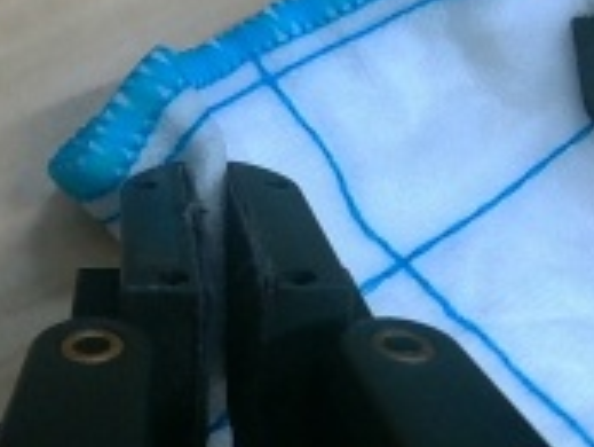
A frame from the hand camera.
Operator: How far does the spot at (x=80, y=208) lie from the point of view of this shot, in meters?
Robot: about 0.110 meters
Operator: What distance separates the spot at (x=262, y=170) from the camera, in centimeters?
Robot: about 9.9 centimeters
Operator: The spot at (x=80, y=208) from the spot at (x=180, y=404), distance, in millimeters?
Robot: about 44 millimeters
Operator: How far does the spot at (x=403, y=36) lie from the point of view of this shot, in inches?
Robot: about 5.1 inches
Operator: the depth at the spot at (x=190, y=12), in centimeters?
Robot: about 13.6 centimeters
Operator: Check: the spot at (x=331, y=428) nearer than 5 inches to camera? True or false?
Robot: true
